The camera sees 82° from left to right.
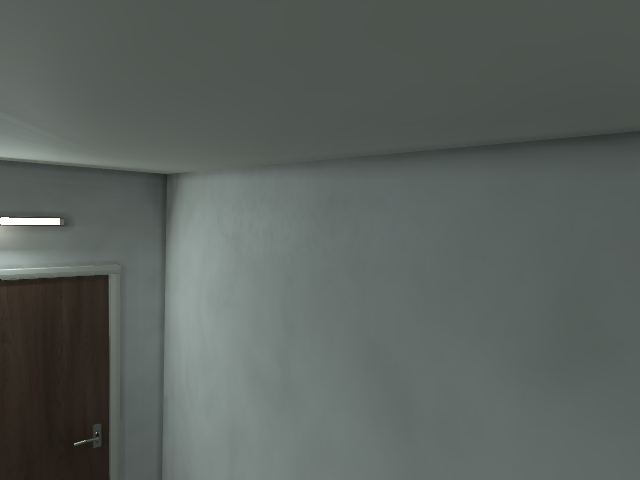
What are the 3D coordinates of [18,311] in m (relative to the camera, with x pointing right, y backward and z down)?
(-1.588, -1.932, 0.376)

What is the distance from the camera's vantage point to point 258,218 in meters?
1.132

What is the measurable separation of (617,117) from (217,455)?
1668 millimetres

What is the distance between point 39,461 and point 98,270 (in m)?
1.123

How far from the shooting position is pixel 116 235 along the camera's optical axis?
7.008 ft

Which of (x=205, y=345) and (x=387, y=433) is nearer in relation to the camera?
(x=387, y=433)

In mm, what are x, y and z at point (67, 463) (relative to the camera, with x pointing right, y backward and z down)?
(-1480, -2151, 1310)

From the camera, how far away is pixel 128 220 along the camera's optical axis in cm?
216.0

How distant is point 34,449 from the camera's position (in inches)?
80.75

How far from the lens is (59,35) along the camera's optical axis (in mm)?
220

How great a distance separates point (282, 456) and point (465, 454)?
642 mm

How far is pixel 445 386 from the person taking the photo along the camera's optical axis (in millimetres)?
564

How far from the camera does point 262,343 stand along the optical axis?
3.665 feet

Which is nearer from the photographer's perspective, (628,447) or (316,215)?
(628,447)

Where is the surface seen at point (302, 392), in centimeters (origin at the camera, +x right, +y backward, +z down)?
(-4.4, -92.2, 38.3)

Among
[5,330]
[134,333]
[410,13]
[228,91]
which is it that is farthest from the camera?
[134,333]

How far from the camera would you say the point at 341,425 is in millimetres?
787

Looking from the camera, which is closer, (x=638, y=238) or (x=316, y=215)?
(x=638, y=238)

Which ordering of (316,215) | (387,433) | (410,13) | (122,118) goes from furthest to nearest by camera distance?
(316,215) → (387,433) → (122,118) → (410,13)

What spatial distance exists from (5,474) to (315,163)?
2.504m

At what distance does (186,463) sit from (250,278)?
135.4 cm

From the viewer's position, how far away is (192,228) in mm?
1770

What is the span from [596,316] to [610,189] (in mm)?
137
